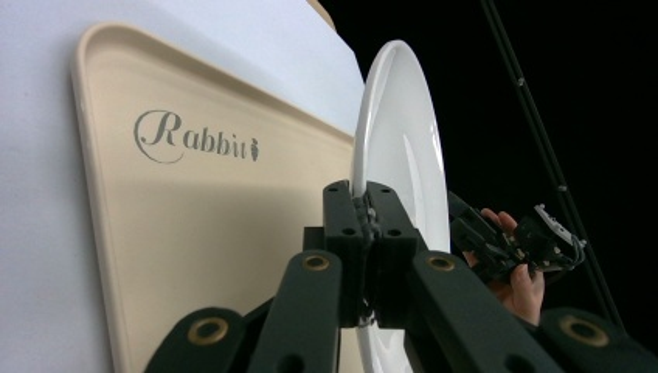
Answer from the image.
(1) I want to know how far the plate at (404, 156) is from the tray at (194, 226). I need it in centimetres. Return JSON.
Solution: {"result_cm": 14.1}
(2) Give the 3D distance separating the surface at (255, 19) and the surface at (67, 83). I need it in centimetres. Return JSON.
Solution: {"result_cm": 22.6}
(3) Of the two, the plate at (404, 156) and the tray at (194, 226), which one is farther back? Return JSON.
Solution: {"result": "plate"}
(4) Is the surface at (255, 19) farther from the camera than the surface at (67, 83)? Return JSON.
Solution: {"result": true}
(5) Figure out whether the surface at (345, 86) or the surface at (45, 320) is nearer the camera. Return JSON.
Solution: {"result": "surface at (45, 320)"}
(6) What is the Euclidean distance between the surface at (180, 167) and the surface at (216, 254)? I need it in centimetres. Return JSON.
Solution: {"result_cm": 5.1}
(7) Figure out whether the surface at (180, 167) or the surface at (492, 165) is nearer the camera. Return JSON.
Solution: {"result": "surface at (180, 167)"}
